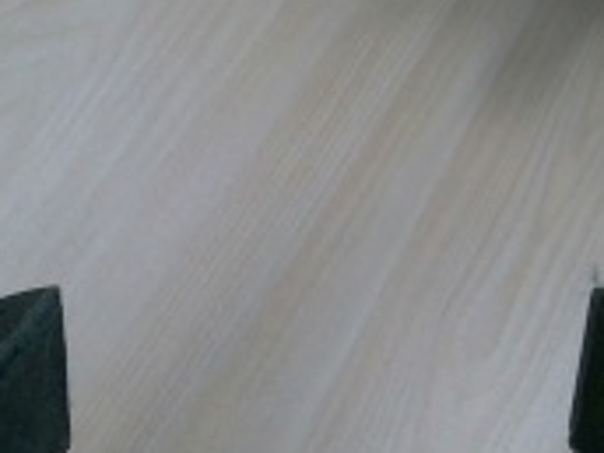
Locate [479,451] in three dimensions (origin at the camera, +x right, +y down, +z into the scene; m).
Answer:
(0.053, 0.067, 0.227)

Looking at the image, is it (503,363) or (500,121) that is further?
(500,121)

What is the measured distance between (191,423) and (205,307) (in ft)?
0.12

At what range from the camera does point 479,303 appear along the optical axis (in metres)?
0.25

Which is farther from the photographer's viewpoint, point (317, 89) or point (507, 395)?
point (317, 89)

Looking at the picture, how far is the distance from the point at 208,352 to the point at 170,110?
8.5 centimetres

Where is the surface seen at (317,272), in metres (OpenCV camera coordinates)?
(0.005, 0.015, 0.241)

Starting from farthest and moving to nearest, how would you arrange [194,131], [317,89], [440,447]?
[317,89] > [194,131] > [440,447]

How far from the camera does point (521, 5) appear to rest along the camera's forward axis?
0.32 metres

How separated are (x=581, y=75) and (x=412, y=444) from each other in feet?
0.56

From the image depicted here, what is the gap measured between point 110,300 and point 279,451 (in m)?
0.07

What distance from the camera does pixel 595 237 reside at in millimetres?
275

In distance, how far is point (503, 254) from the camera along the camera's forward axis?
26.1cm

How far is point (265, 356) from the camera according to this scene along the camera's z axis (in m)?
0.22

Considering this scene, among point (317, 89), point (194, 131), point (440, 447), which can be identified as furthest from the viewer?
point (317, 89)

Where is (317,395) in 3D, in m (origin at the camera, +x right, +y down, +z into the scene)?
(0.004, 0.050, 0.222)

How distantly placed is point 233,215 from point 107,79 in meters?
0.06

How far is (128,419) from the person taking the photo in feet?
0.67

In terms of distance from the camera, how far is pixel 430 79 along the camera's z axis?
29.0 centimetres

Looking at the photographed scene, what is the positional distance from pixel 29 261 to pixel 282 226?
79 millimetres

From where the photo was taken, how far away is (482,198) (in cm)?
27.0

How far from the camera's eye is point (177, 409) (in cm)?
20.9

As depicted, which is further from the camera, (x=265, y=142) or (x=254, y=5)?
(x=254, y=5)
